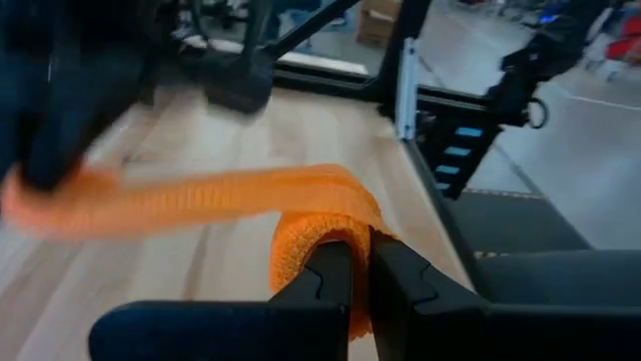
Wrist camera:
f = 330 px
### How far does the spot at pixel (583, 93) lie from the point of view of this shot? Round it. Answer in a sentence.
The distance between the lens and the spot at pixel (583, 93) is 379 centimeters.

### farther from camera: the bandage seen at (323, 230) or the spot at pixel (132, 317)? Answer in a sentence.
Between the bandage seen at (323, 230) and the spot at pixel (132, 317), the greater distance from the camera belongs to the bandage seen at (323, 230).

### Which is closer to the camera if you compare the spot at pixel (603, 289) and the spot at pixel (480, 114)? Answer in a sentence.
Looking at the spot at pixel (603, 289) and the spot at pixel (480, 114), the camera sits closer to the spot at pixel (603, 289).

